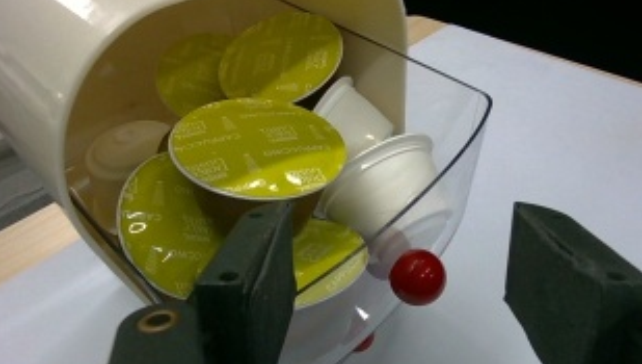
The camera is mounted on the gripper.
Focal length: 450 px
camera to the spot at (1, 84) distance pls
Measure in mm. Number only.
134

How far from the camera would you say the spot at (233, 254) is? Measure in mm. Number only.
80

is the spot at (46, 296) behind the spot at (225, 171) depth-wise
Yes

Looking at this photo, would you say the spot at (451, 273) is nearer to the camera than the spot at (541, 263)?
No

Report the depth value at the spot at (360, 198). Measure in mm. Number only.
160

